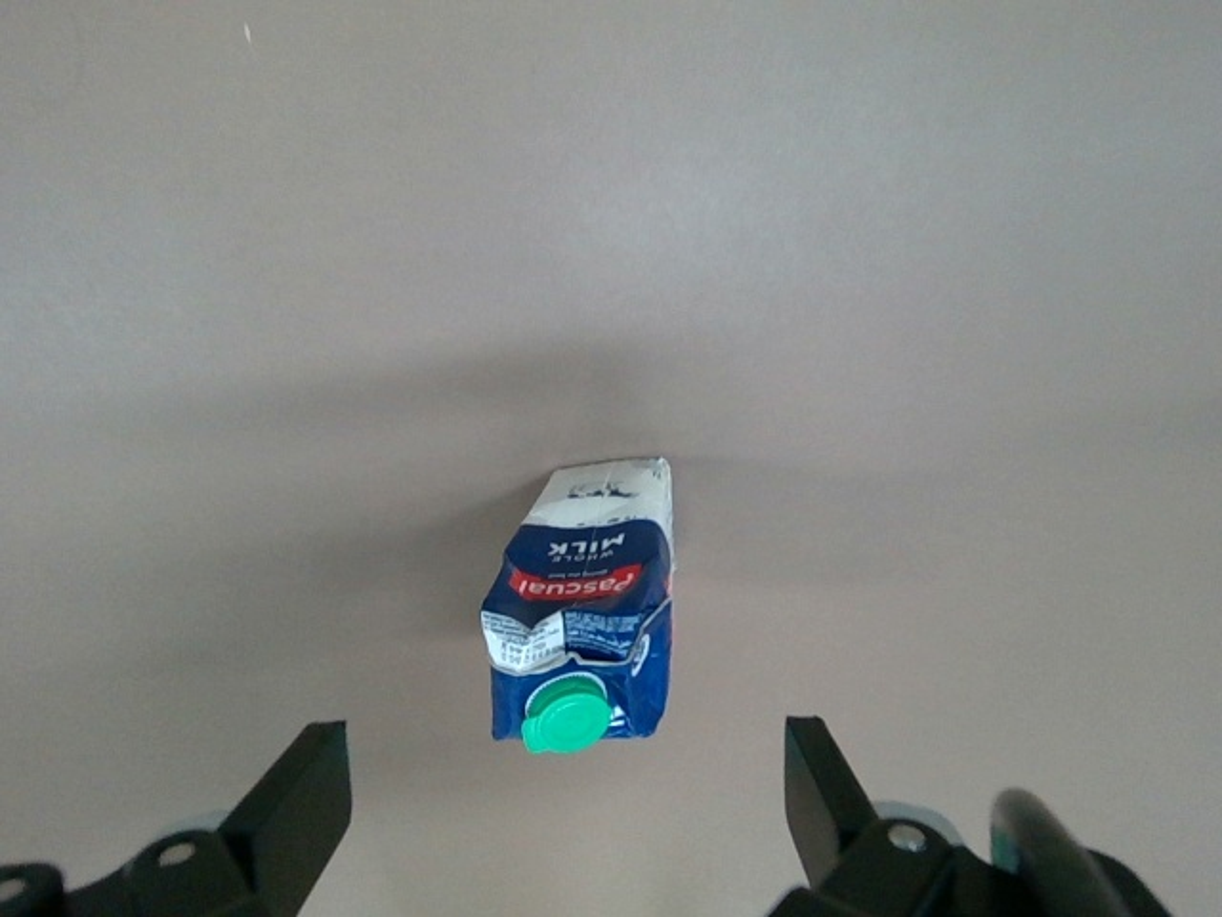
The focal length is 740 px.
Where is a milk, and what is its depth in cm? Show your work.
Position in the image: (583, 612)
Opposite edges: (482, 606), (671, 606)
Size in the image = 671 - 482 = 189 px
Physical size ~ 7.7 cm
Distance = focal length * physical size / size in the image = 740 * 7.7 / 189 = 30.1 cm
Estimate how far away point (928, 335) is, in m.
0.451
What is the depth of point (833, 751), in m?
0.131
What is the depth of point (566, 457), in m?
0.467
